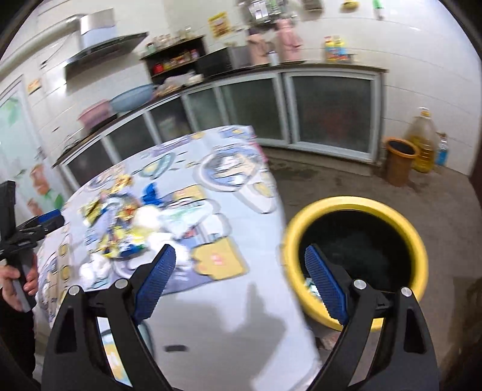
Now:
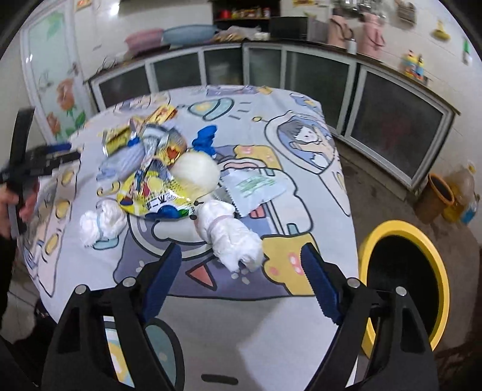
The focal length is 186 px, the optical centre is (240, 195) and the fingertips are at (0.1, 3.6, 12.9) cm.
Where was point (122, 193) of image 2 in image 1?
[102, 246]
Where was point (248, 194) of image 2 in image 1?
[177, 223]
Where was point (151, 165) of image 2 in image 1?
[115, 222]
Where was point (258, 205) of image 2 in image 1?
[189, 228]
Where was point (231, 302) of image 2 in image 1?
[176, 294]
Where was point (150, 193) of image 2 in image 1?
[117, 240]
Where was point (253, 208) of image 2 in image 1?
[184, 231]
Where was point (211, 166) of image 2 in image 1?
[156, 212]
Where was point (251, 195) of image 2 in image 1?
[182, 223]
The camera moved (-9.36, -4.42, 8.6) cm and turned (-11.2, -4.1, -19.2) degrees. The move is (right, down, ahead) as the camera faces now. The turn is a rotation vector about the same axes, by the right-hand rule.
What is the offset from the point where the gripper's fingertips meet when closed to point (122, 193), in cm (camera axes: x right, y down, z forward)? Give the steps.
Match in image 1: (102, 246)
Lens distortion: too large to triangulate
Depth by eye ~ 22.5 cm
Right of the camera ~ -16.9 cm
Down from the camera ~ -0.3 cm
Offset = (right, down, depth) - fingertips = (-16.9, -0.3, 22.5) - (0.1, 3.6, 12.9) = (-17.0, -3.9, 9.6) cm
Between the fingers? no
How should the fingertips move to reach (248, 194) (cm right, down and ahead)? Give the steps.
Match in image 1: (177, 223)
Lens distortion: too large to triangulate
Depth by eye ~ 21.8 cm
Right of the camera ~ 0.8 cm
Down from the camera ~ -0.2 cm
Offset = (right, down, depth) - fingertips = (0.8, -0.2, 21.8) - (0.1, 3.6, 12.9) = (0.7, -3.8, 8.9) cm
Between the fingers? no
